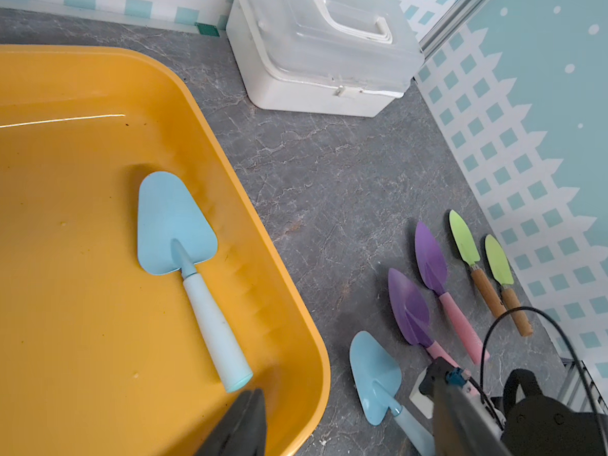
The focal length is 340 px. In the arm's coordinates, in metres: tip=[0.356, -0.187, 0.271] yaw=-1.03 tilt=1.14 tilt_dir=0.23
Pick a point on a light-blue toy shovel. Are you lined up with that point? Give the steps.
Light-blue toy shovel: at (177, 237)
Going straight down, the gripper lands at: (164, 440)
Offset right in the image ~ -0.032 m, ignoring height (the point only appears right of the landing spot because of the viewpoint)
Offset up in the image ~ 0.158 m
Image right, in the arm's axes = (cos(yaw), sin(yaw)) = (cos(-1.03), sin(-1.03)) = (0.515, -0.857)
Image up, in the arm's axes = (-sin(yaw), cos(yaw)) = (0.857, 0.515)
Move = offset right * image right + offset up * image up = -0.032 * (0.515, -0.857) + 0.158 * (0.857, 0.515) = (0.119, 0.109) m
Target = tip + move = (0.356, -0.187) + (0.119, 0.109) = (0.475, -0.078) m
Distance to move = sqrt(0.119**2 + 0.109**2) = 0.161 m
Lined up (within 0.02 m)? 0.161 >= 0.02, so no
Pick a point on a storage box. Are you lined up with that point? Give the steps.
Storage box: at (324, 44)
Going straight down, the gripper lands at: (164, 440)
Offset right in the image ~ 0.056 m
Offset up in the image ~ 0.379 m
Image right, in the arm's axes = (cos(yaw), sin(yaw)) = (cos(-1.03), sin(-1.03)) = (0.515, -0.857)
Image up, in the arm's axes = (-sin(yaw), cos(yaw)) = (0.857, 0.515)
Move = offset right * image right + offset up * image up = 0.056 * (0.515, -0.857) + 0.379 * (0.857, 0.515) = (0.354, 0.147) m
Target = tip + move = (0.356, -0.187) + (0.354, 0.147) = (0.710, -0.040) m
Distance to move = sqrt(0.354**2 + 0.147**2) = 0.383 m
Lined up (within 0.02 m)? 0.383 >= 0.02, so no
